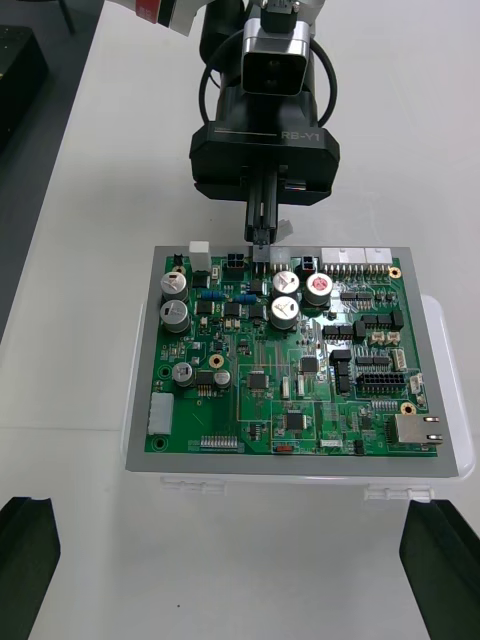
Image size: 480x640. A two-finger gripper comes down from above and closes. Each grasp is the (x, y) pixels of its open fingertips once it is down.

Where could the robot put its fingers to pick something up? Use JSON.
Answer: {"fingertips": [[406, 399], [417, 466]]}

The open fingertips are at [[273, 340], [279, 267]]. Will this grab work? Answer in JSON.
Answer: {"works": true}

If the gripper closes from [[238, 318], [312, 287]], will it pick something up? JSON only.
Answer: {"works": false, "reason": "blocked"}

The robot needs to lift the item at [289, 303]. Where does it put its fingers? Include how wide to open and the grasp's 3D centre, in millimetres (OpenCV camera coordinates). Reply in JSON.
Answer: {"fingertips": [[262, 273], [311, 334]], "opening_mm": 56, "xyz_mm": [35, -12, 268]}

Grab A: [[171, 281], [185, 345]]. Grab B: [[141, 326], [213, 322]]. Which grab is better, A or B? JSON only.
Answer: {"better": "B", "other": "blocked"}

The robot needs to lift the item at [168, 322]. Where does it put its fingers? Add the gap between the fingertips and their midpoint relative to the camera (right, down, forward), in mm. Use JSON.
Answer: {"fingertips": [[136, 330], [217, 309]], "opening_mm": 56, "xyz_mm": [-38, -1, 265]}

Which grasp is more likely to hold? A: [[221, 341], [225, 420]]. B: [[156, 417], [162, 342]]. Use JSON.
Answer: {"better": "A", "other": "misses"}

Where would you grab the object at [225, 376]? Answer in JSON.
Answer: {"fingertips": [[175, 348], [217, 416]]}

